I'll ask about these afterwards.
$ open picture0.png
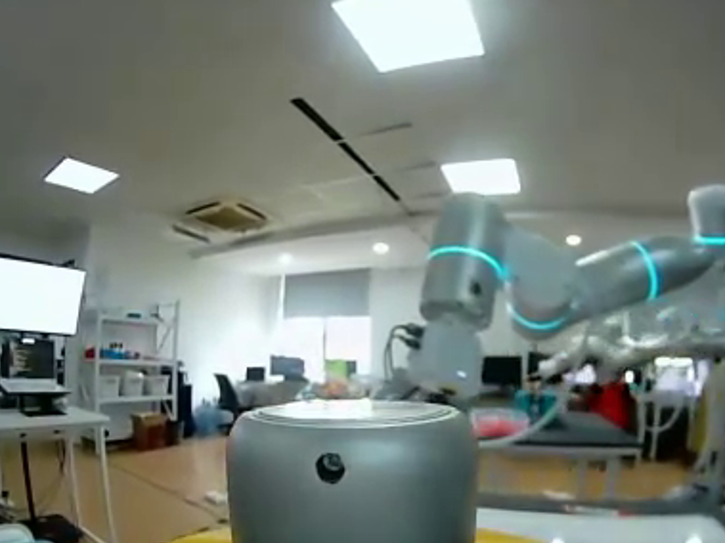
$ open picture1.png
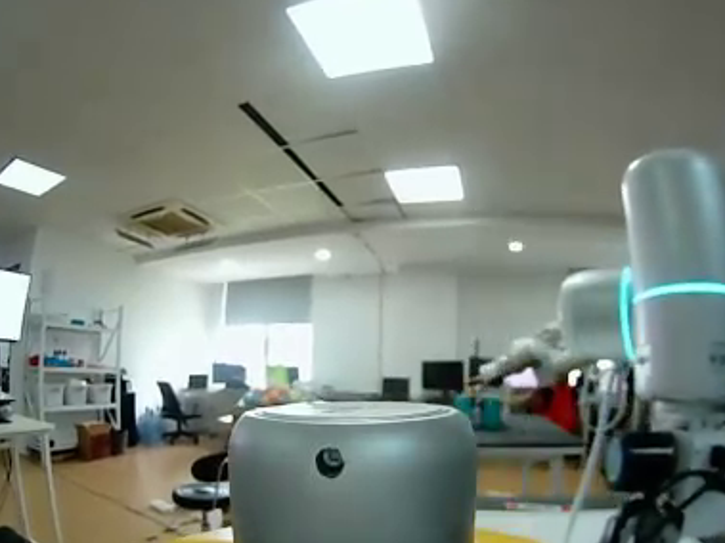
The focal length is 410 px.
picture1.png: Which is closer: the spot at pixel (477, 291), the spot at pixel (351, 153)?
The spot at pixel (351, 153).
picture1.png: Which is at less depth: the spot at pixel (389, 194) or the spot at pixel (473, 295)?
The spot at pixel (389, 194).
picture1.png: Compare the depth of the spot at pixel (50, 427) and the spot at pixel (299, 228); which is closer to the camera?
The spot at pixel (50, 427).
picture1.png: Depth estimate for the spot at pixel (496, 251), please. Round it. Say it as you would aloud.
Fifteen feet.
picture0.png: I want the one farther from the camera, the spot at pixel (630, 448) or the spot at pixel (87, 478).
The spot at pixel (87, 478).
